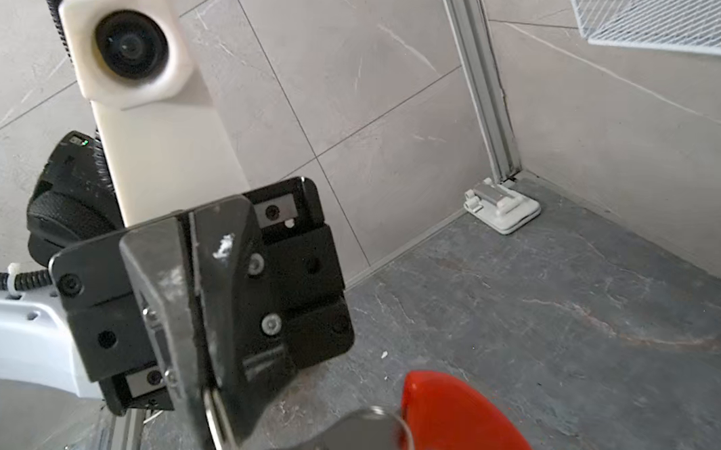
how much further is the surface at (x=437, y=93) than the surface at (x=239, y=56) from the cam
Report lengths in millimeters. Tell me briefly. -> The gap is 122 millimetres.
What's the distance from my viewpoint to the surface at (x=369, y=128)? Report lengths in millimeters. Tell me briefly. -> About 718 millimetres.
Next: the surface at (x=242, y=72) or the surface at (x=374, y=222), which is closer to the camera? Tell me briefly. -> Closer: the surface at (x=242, y=72)
From the camera's viewpoint, is the surface at (x=41, y=438) closer in than the surface at (x=532, y=390)? Return a boolean. -> false
The surface at (x=242, y=72) to the surface at (x=239, y=56), how far? Report lengths in millimeters. Tell me briefly. -> They're about 20 millimetres apart.
The surface at (x=374, y=222) is how far from the surface at (x=369, y=128)? Report lengths in millimeters. Tell me briefly. -> Roughly 154 millimetres.
